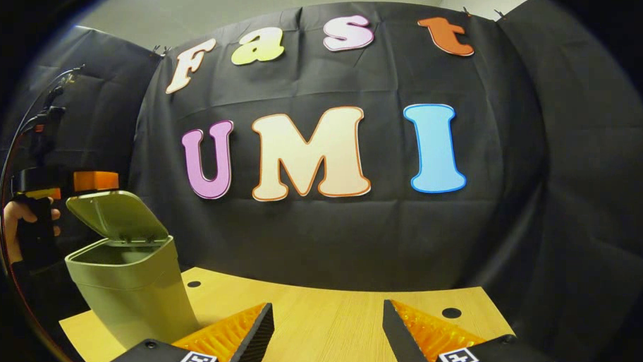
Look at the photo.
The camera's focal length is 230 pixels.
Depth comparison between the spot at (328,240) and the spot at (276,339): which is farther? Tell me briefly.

The spot at (328,240) is more distant.

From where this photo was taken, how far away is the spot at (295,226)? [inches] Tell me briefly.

28.1in from the camera.

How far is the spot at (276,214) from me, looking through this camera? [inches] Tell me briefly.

I'd say 28.7in.

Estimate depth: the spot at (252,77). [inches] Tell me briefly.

29.6in, roughly.

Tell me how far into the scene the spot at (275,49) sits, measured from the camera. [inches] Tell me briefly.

The spot at (275,49) sits about 29.6in away.

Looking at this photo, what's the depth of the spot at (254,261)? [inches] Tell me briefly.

The spot at (254,261) sits about 29.7in away.

